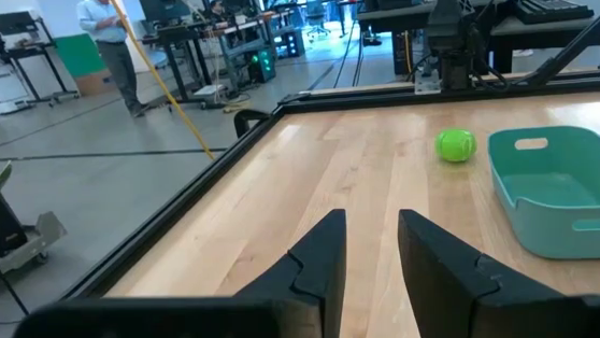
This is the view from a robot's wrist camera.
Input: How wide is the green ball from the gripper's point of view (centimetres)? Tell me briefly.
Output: 5.0 cm, roughly.
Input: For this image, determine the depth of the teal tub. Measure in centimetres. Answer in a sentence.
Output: I'd say 34.3 cm.
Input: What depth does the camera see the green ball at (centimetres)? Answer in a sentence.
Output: The depth is 43.7 cm.
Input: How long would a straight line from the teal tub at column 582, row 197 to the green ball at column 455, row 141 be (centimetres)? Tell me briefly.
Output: Roughly 14.8 cm.
